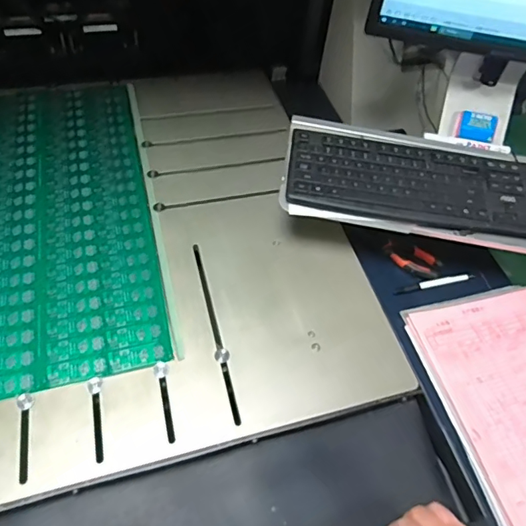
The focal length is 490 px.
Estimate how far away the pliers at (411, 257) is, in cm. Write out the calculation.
Opposite edges: (383, 245), (439, 274)
True size parallel to the image plane: about 10.0 cm
Apparent size = sqrt((439 - 383)^2 + (274 - 245)^2) = 63 px
Distance from the camera = focal length * true size / apparent size = 490 * 10.0 / 63 = 77.8 cm
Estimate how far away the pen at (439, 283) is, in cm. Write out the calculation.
Opposite edges: (395, 291), (474, 275)
True size parallel to the image plane: about 12.2 cm
Apparent size = sqrt((474 - 395)^2 + (291 - 275)^2) = 81 px
Distance from the camera = focal length * true size / apparent size = 490 * 12.2 / 81 = 73.8 cm
